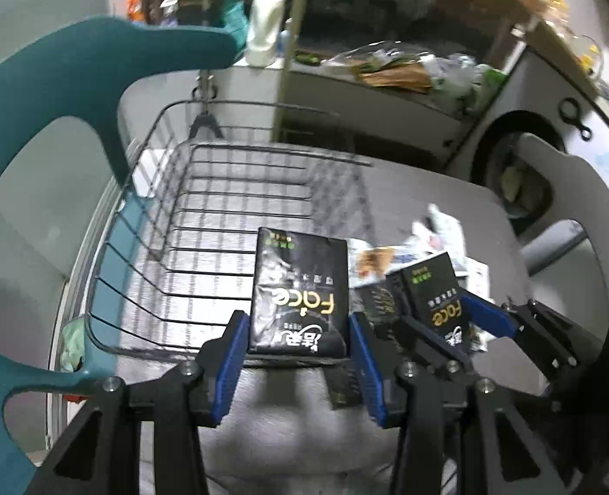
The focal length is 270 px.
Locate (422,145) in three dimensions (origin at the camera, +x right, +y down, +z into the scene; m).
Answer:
(0.507, -0.436, 1.001)

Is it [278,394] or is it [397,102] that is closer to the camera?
[278,394]

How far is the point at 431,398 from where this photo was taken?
65 mm

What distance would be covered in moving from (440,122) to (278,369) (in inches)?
42.06

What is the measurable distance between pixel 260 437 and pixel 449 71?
47.53 inches

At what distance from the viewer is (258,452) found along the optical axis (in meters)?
0.214

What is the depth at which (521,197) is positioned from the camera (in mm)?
723

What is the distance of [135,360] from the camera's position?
0.229 metres

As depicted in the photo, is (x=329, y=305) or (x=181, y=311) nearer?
(x=329, y=305)

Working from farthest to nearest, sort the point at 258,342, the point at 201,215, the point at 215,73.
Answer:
1. the point at 215,73
2. the point at 201,215
3. the point at 258,342

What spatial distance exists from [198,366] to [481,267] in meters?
0.454

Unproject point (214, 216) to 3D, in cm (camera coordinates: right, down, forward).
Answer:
(-12.3, -4.3, 35.1)

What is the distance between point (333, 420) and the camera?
0.801 feet

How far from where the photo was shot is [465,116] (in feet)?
2.803

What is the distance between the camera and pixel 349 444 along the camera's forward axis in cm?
23.2

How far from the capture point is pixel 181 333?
0.260 metres

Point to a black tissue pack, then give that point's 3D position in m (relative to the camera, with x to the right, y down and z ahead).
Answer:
(302, 293), at (-0.001, 0.023, 0.134)

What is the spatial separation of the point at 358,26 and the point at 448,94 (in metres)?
0.442

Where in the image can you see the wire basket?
(212, 212)
